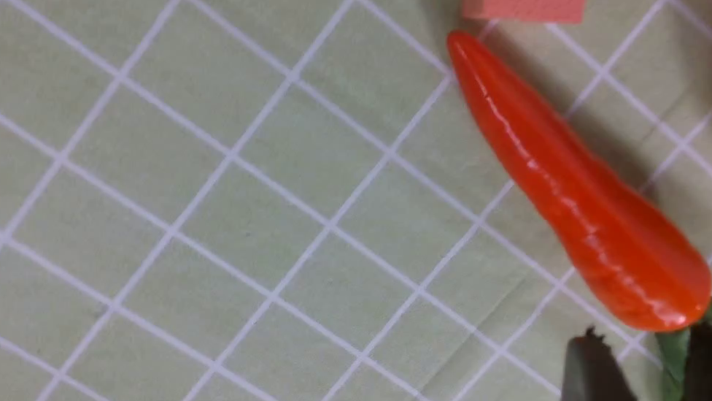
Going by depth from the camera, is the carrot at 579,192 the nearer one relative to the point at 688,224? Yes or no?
Yes.
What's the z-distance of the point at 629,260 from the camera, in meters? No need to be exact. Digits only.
0.24
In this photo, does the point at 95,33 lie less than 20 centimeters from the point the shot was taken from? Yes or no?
No.
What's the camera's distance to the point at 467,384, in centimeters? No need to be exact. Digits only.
29
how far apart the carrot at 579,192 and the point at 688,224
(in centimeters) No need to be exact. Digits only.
8
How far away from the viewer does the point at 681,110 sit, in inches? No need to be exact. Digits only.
11
